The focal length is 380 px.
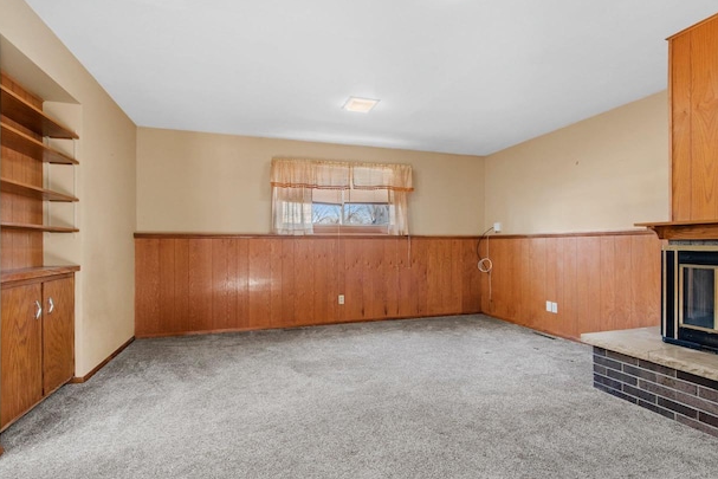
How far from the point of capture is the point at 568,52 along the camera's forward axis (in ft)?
8.32

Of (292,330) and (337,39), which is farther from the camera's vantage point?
(292,330)

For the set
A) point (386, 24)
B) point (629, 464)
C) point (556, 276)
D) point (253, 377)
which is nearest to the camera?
point (629, 464)

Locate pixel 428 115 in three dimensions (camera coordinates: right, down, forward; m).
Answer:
(0.71, -1.25, 3.80)

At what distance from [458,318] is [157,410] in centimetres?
372

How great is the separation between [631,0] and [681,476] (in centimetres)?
232

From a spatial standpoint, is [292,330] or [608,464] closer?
[608,464]

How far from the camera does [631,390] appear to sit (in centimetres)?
235

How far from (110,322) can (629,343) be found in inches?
159

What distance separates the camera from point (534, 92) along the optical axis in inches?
126

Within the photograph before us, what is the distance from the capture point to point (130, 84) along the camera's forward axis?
3090 millimetres

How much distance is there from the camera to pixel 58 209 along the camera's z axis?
2774mm

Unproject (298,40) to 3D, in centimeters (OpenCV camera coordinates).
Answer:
(-39, -128, 242)

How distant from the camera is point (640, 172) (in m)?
3.31

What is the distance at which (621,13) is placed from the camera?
83.1 inches

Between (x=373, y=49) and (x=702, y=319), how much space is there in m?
2.67

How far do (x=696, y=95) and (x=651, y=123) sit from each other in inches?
41.6

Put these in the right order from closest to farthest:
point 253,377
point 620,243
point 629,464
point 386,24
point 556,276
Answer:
point 629,464, point 386,24, point 253,377, point 620,243, point 556,276

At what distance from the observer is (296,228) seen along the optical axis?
4.53 meters

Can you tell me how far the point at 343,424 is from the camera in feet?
6.86

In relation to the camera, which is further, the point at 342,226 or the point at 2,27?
the point at 342,226

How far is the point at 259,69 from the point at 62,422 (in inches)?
101

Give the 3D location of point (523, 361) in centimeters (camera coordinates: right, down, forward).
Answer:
(140, 103, 317)
